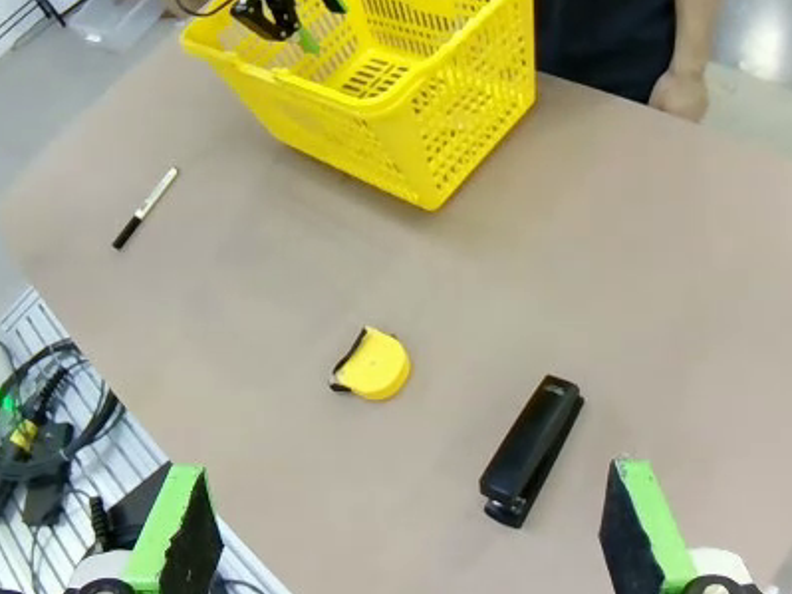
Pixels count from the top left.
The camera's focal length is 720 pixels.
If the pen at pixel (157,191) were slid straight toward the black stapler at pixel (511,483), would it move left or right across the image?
right
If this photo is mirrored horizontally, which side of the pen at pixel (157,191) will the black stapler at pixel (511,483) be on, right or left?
left
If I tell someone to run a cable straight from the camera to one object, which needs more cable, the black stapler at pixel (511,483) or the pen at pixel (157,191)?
the pen
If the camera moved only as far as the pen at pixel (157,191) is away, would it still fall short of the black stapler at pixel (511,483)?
no
